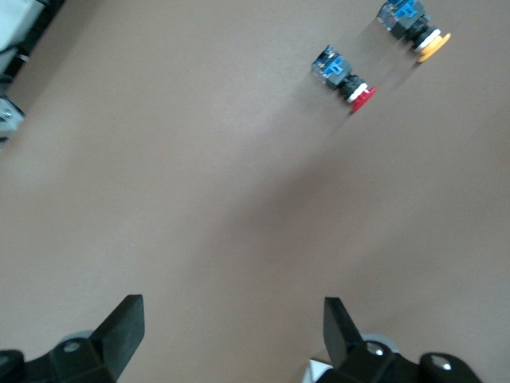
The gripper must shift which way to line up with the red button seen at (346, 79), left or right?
right
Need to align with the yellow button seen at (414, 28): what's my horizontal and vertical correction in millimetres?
right by 191 millimeters, then up by 223 millimeters
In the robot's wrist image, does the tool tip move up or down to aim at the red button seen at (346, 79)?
up
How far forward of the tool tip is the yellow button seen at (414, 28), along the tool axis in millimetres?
approx. 208 millimeters
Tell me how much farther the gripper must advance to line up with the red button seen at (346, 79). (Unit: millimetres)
approx. 219 millimeters
